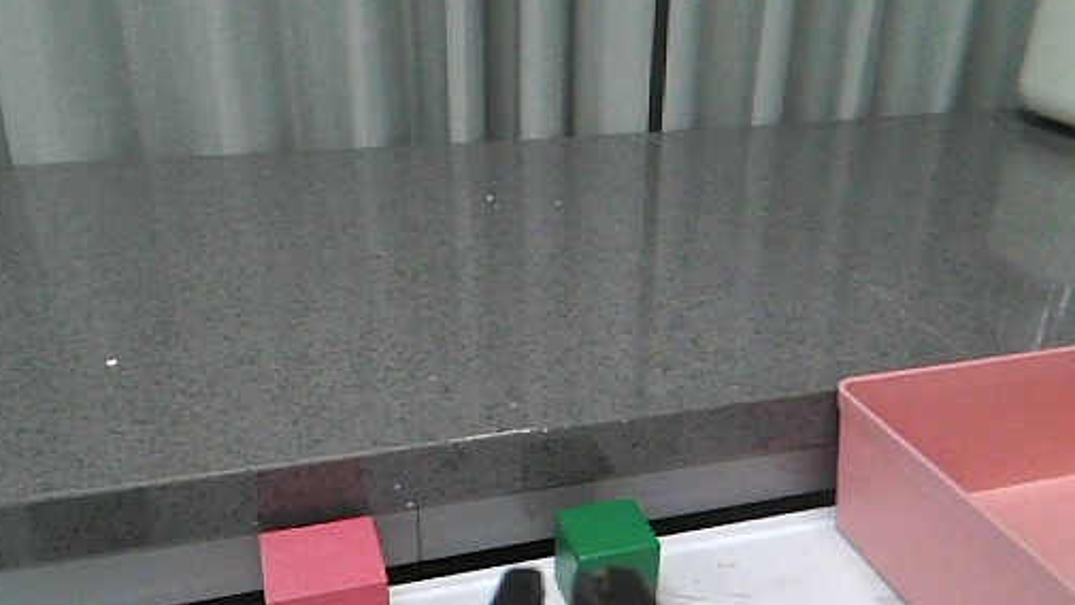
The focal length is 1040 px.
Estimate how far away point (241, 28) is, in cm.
103.6
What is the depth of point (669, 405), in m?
0.620
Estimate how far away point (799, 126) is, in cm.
123.5
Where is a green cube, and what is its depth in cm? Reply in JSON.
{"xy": [605, 550], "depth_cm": 56.8}
